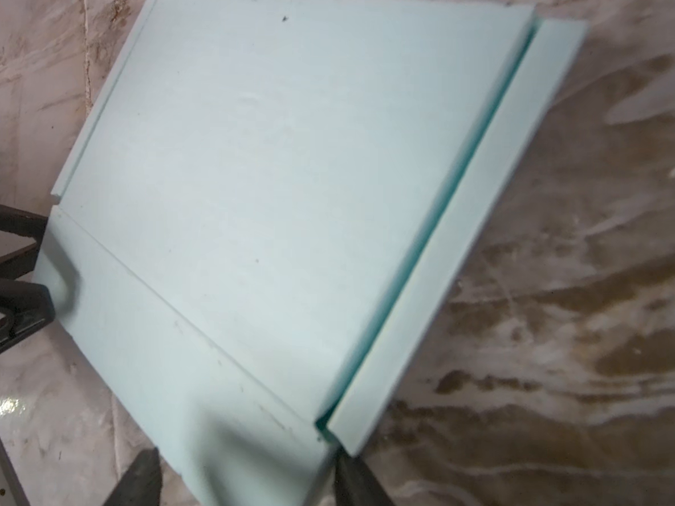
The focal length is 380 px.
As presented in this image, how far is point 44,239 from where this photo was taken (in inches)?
5.74

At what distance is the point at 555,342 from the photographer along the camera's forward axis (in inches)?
4.65

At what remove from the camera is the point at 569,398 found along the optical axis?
4.50 inches

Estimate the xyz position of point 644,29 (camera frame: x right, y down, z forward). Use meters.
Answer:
(0.083, -0.059, 0.131)

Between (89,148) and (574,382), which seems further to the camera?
(89,148)

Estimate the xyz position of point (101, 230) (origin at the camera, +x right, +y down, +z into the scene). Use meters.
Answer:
(-0.090, -0.008, 0.131)

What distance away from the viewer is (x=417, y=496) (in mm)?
118

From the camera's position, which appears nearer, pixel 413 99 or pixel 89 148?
pixel 413 99

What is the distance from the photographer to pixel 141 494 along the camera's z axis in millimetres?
71

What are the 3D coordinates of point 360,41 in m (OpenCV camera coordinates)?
(0.005, -0.054, 0.108)

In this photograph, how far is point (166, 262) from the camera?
0.380 ft

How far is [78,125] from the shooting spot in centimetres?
22.1

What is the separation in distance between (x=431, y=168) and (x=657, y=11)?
8.9 cm

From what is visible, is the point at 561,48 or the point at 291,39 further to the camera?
the point at 291,39

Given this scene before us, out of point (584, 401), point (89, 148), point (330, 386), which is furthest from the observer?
point (89, 148)

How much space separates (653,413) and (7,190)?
0.347 meters

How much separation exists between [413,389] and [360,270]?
0.050 metres

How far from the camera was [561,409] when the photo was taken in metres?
0.114

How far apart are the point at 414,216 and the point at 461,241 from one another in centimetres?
1.1

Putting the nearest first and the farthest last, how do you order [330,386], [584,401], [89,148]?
[330,386] < [584,401] < [89,148]

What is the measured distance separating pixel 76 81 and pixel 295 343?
26.1 cm

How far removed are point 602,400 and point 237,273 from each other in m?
0.095

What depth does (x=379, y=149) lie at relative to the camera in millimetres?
99
